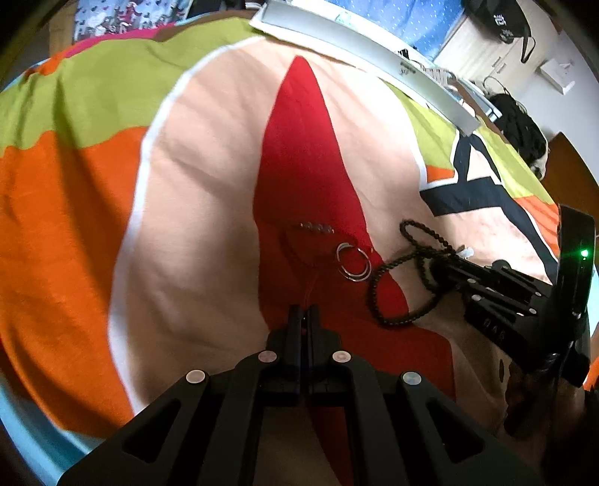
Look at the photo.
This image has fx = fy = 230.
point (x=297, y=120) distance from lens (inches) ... 6.6
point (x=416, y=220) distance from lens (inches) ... 8.5
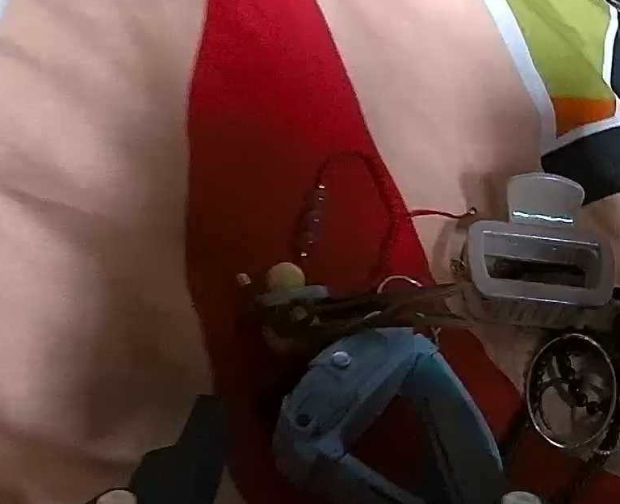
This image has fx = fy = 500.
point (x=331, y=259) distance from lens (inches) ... 7.0
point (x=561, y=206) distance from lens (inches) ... 7.2
